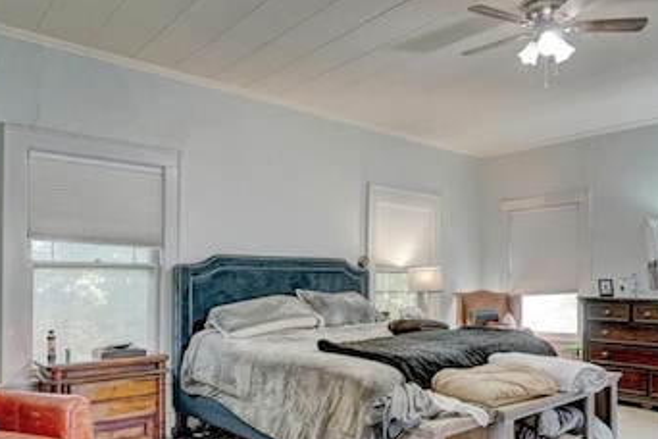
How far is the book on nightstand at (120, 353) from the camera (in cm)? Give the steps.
Endpoints: (92, 354), (147, 349)
Physical size ≈ 37.2 cm
Size in the image = √((147 - 92)² + (354 - 349)²) = 55 px
Focal length ≈ 540 px
Depth = focal length · physical size / size in the image = 540 · 37.2 / 55 = 365.2 cm
